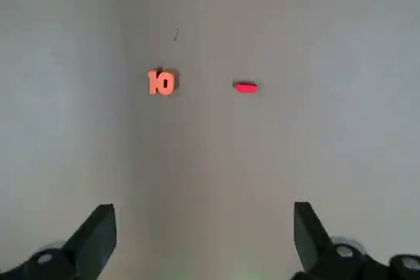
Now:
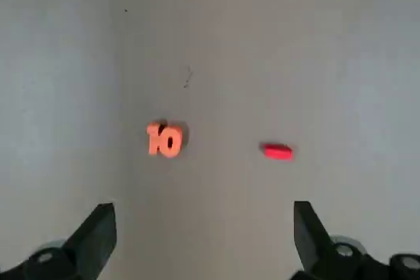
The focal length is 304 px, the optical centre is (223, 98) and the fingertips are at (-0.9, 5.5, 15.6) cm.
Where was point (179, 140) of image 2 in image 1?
[172, 81]
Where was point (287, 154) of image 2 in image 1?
[253, 89]
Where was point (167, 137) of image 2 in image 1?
[163, 79]
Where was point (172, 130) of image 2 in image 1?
[166, 74]
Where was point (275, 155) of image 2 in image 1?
[244, 89]
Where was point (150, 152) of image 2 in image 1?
[150, 92]
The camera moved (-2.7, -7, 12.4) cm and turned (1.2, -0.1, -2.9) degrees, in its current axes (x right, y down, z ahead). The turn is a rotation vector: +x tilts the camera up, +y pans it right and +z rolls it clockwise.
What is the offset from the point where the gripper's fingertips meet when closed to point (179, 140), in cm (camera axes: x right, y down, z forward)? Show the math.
Match in image 1: (172, 81)
Lens distortion: small
Corrected for the turn = (172, 81) rotated by (-1.2, 0.1, 2.9) degrees = (173, 85)
Disparity in y = 85 − 140 = -55 px
Pixels from centre = 85 − 98 = -13 px
Depth = (focal length × move down − pixels from centre × move ahead) ÷ disparity = (304 × (-7) − (-13) × 12.4) ÷ (-55) = (-2128 − (-161.2)) ÷ (-55) = -1966.8 ÷ (-55) = 35.8 cm
Right of the camera = (x − centre x) × depth ÷ focal length = (179 − 223) × 35.8 ÷ 304 = -5.2 cm
Down from the camera = (y − centre y) × depth ÷ focal length = (140 − 98) × 35.8 ÷ 304 = 4.9 cm
Offset = (right, down, depth) − fingertips = (-5.2, 4.9, 35.8) − (-0.9, 5.5, 15.6) = (-4.3, -0.6, 20.2) cm
Between the fingers? no
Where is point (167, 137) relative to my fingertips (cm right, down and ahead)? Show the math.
Match in image 1: (163, 79)
Lens distortion: small
Corrected for the turn = (163, 79) rotated by (-1.2, 0.1, 2.9) degrees = (164, 82)
Disparity in y = 82 − 137 = -55 px
Pixels from centre = 82 − 98 = -16 px
Depth = (focal length × move down − pixels from centre × move ahead) ÷ disparity = (304 × (-7) − (-16) × 12.4) ÷ (-55) = (-2128 − (-198.4)) ÷ (-55) = -1929.6 ÷ (-55) = 35.1 cm
Right of the camera = (x − centre x) × depth ÷ focal length = (167 − 223) × 35.1 ÷ 304 = -6.5 cm
Down from the camera = (y − centre y) × depth ÷ focal length = (137 − 98) × 35.1 ÷ 304 = 4.5 cm
Offset = (right, down, depth) − fingertips = (-6.5, 4.5, 35.1) − (-0.9, 5.5, 15.6) = (-5.6, -1.0, 19.5) cm
Between the fingers? no
